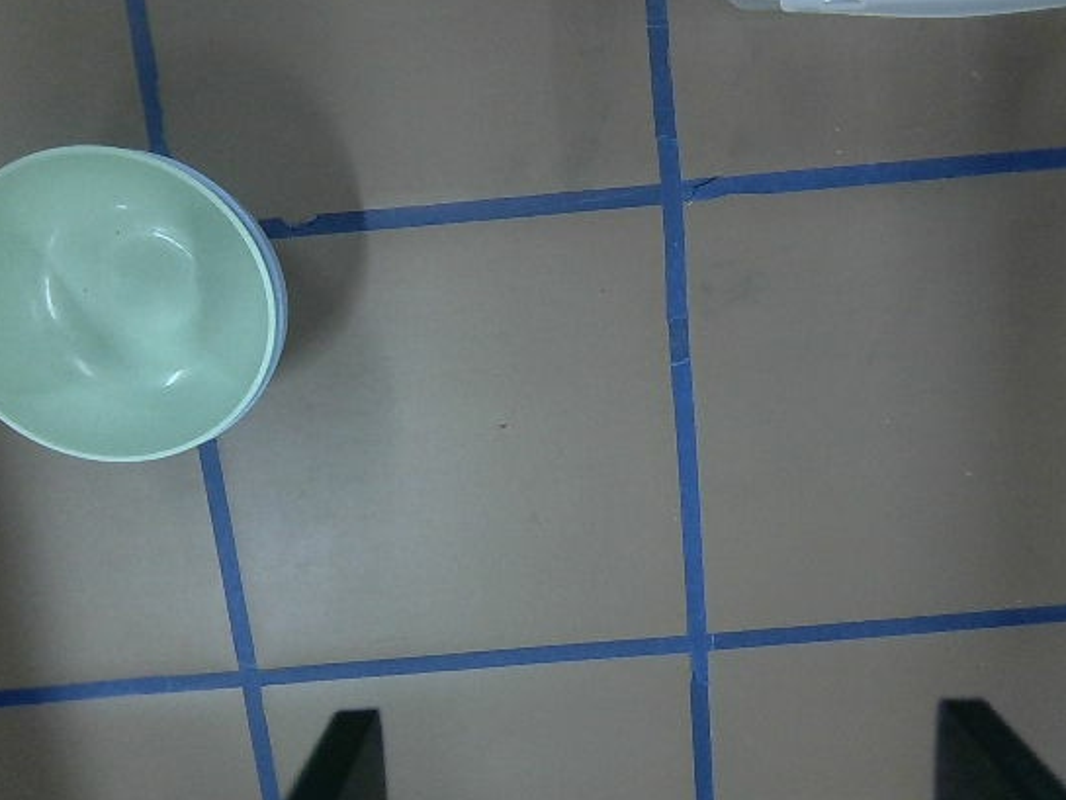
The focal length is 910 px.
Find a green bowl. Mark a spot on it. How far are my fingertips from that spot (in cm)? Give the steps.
Where the fingertips would meet: at (653, 724), depth ~ 16.0 cm
Green bowl: at (104, 302), depth ~ 44.0 cm
Ahead = object depth - fingertip depth = 44.0 - 16.0 = 28.0 cm
Right of the fingertips ~ -24.5 cm
Down from the fingertips ~ -10.4 cm
Total distance = sqrt(ahead**2 + right**2 + down**2) = sqrt(28.0**2 + (-24.5)**2 + (-10.4)**2) = 38.6 cm
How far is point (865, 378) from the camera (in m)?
0.46
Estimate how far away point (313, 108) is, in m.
0.44
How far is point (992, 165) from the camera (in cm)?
43.9
